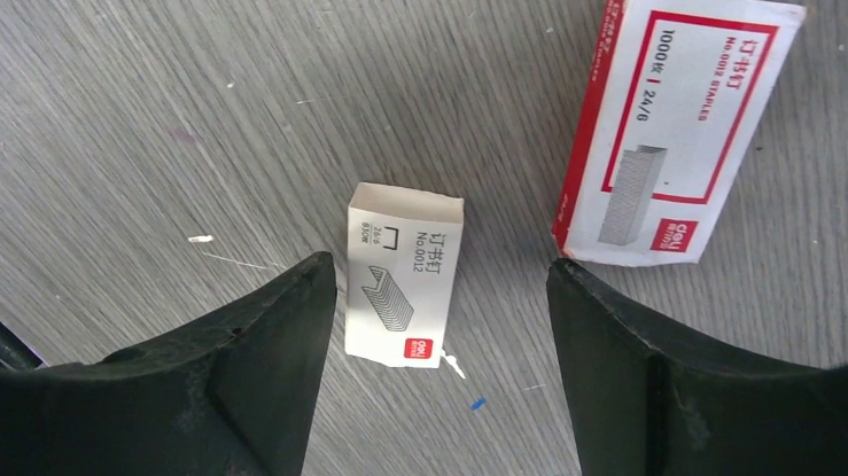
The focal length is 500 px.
1. What's the small white staple box at (405, 274)'s width (cm)?
approximately 3.0 centimetres
2. How far away from the viewer does the red-and-white staple box at (678, 172) sit (cm)?
approximately 11.9 centimetres
3. what's the real distance the small white staple box at (405, 274) to the red-and-white staple box at (678, 172)
Report lengths in cm.
approximately 7.5 centimetres
4. How far back from the lens is the small white staple box at (405, 274) (cm)?
approximately 13.9 centimetres
